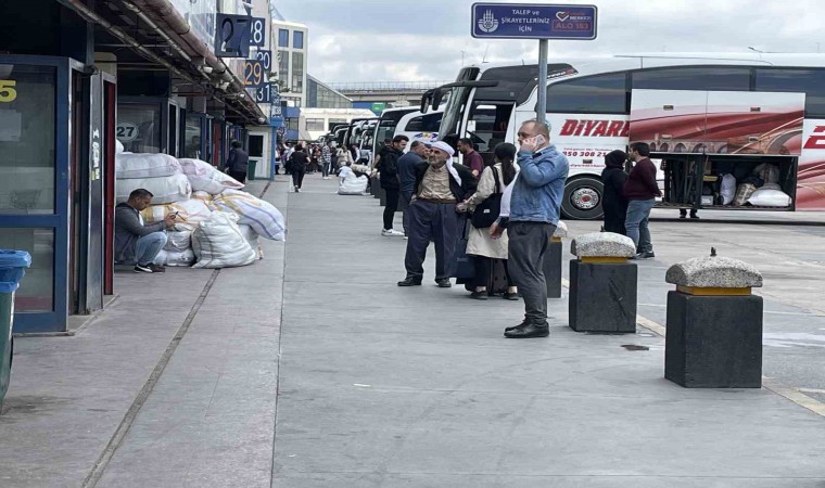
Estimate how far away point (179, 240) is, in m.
15.242
